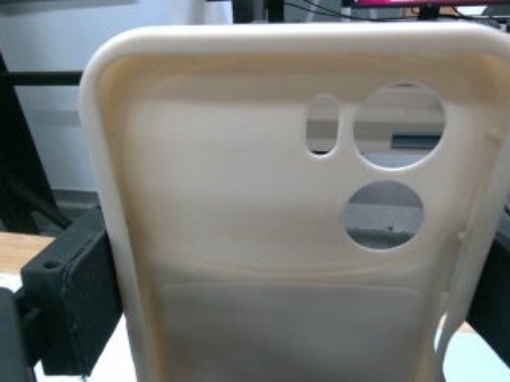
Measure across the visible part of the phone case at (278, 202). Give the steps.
Real size ≈ 7.8 cm
Edge pixels: (101, 202), (504, 202)
Size in the image = 504 − 101 = 403 px
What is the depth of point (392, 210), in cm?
156.9
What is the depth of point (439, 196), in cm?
7.0
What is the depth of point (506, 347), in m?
0.072
